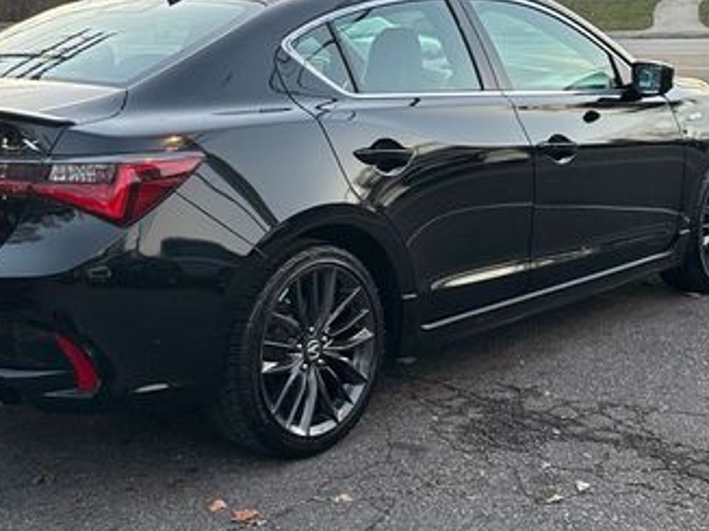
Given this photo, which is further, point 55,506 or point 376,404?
point 376,404

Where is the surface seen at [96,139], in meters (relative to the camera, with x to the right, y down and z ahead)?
(-0.77, -0.37, 3.50)

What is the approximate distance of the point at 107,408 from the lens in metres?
3.57

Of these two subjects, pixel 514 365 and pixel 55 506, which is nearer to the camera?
pixel 55 506

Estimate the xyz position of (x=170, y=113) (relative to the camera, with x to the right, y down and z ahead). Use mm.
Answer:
(-582, -479, 3720)

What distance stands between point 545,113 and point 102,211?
215 centimetres

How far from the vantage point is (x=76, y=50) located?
14.1ft

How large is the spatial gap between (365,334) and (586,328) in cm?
174

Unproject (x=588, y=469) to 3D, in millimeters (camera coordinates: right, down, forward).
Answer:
(775, 673, 4018)

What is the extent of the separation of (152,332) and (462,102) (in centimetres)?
166

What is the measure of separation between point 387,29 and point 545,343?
1.67 m

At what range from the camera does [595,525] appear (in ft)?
11.9

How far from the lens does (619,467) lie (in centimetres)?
403

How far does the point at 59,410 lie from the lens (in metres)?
3.56

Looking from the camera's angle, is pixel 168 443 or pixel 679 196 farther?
pixel 679 196

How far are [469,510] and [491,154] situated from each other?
1.47 m

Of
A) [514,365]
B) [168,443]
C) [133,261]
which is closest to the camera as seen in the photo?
[133,261]

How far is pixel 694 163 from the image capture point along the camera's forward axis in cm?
582

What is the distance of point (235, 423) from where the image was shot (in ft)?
12.6

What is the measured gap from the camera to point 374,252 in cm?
423

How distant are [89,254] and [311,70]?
115cm

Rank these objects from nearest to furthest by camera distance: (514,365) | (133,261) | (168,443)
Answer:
(133,261) < (168,443) < (514,365)

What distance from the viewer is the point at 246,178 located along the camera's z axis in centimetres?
373
